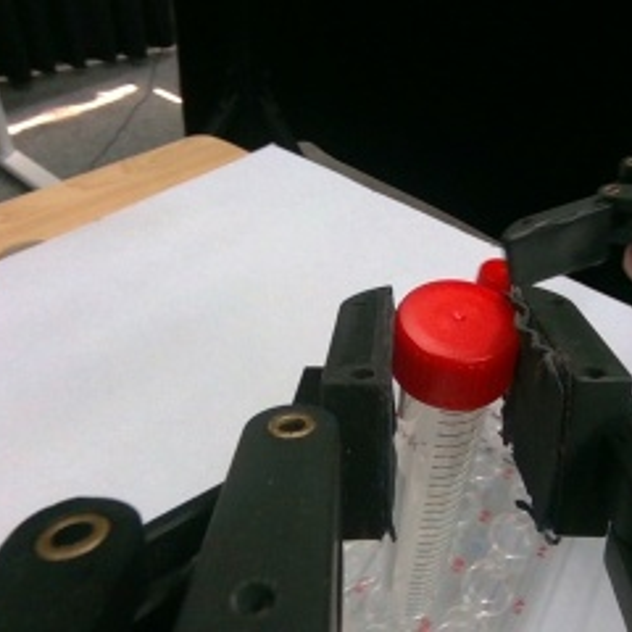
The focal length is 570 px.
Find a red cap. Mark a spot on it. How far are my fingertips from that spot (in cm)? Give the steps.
Where the fingertips would meet: pixel (446, 355), depth ≈ 11.4 cm
Red cap: pixel (451, 346), depth ≈ 8.0 cm
Forward = object depth - fingertip depth = 8.0 - 11.4 = -3.4 cm
Right of the fingertips ≈ -0.2 cm
Down from the fingertips ≈ -0.3 cm
Total distance = √(forward² + right² + down²) = √((-3.4)² + (-0.2)² + (-0.3)²) = 3.4 cm
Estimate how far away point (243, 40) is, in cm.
136.2
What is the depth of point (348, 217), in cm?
49.8
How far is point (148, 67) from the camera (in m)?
2.24
